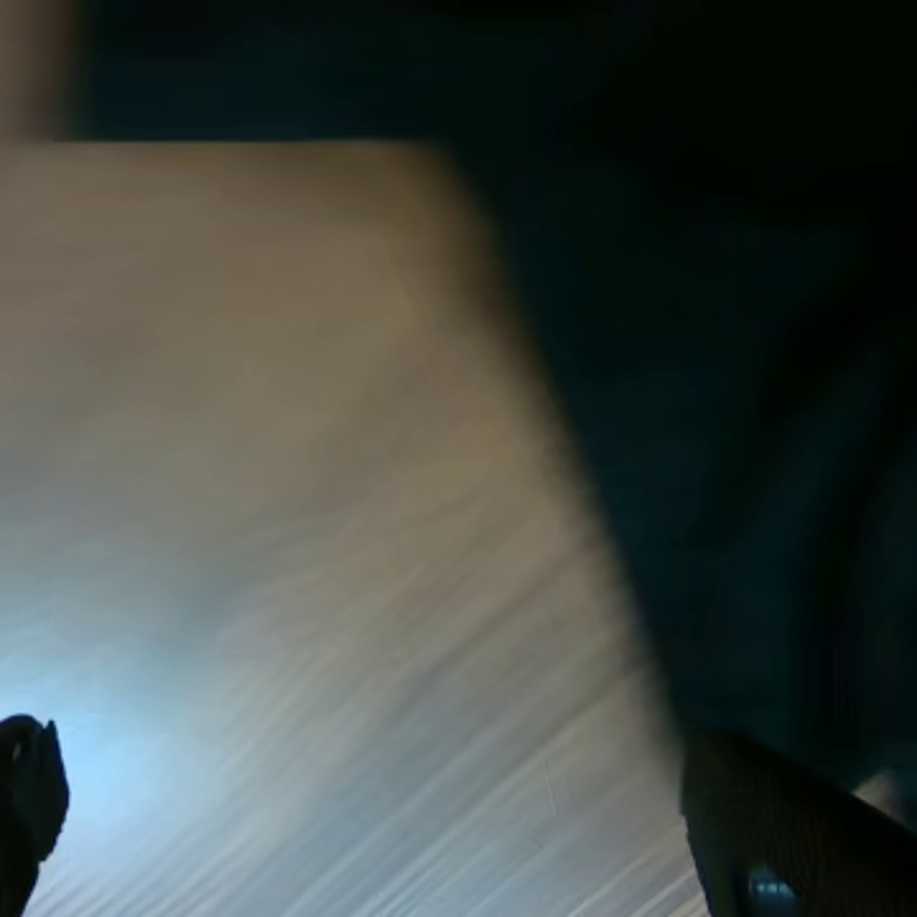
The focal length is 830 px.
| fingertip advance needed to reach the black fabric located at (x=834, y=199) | 9 cm |
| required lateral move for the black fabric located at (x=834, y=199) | Right |
